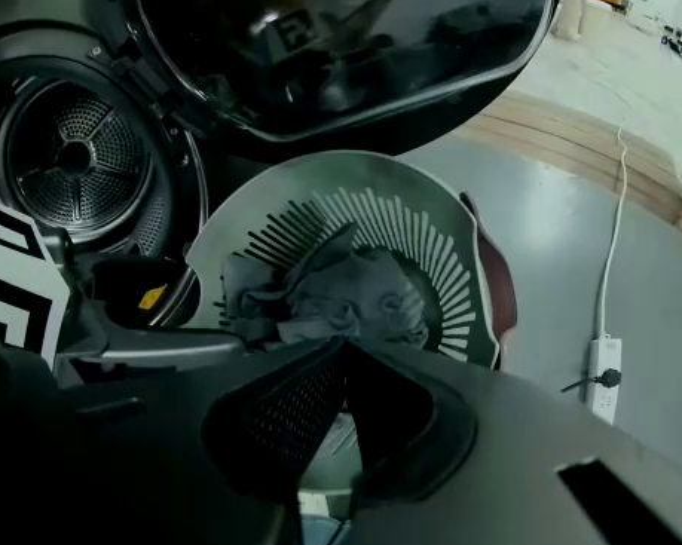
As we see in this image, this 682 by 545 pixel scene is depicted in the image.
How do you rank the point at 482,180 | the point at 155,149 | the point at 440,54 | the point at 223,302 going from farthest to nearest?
1. the point at 482,180
2. the point at 223,302
3. the point at 155,149
4. the point at 440,54

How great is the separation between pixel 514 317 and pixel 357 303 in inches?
6.95

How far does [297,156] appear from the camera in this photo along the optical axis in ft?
0.815

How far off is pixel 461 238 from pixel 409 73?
6.74 inches

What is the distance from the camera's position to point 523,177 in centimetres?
41.0

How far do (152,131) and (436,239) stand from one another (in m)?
0.379

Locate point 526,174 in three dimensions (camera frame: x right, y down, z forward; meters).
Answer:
(0.452, -0.220, 0.409)

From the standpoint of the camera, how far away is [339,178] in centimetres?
26.4

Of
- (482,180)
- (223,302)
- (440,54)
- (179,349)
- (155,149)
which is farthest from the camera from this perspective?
(482,180)

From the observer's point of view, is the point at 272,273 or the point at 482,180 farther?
the point at 482,180

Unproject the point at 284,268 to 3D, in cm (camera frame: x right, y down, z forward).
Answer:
(-9.7, -0.6, 38.3)

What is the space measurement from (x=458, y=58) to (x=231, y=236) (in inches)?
14.27

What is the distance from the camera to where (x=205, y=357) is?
126 millimetres

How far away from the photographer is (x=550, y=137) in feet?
1.619

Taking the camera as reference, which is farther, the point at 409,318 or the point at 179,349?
the point at 409,318

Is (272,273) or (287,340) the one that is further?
(272,273)

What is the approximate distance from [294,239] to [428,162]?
1.323 feet

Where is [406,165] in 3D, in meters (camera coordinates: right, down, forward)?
(0.060, -0.096, 0.183)

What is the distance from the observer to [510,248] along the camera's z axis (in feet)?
1.264

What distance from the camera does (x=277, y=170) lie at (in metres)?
0.256

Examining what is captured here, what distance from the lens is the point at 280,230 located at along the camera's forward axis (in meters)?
0.352

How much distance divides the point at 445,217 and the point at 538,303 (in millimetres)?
325

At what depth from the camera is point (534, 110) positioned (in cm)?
56.3
